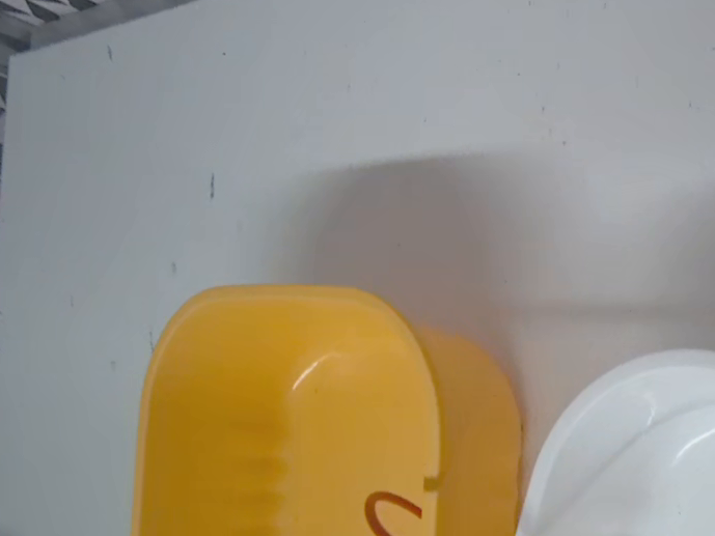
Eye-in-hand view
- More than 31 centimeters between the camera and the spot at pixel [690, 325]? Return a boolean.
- False
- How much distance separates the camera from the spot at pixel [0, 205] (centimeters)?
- 68.9 centimeters
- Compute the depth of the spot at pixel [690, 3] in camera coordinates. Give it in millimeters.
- 258 millimeters
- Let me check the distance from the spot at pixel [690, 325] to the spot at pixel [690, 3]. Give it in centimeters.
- 11.8 centimeters
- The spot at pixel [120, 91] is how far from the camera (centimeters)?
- 56.6 centimeters
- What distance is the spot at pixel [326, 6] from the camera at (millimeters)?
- 425 millimeters
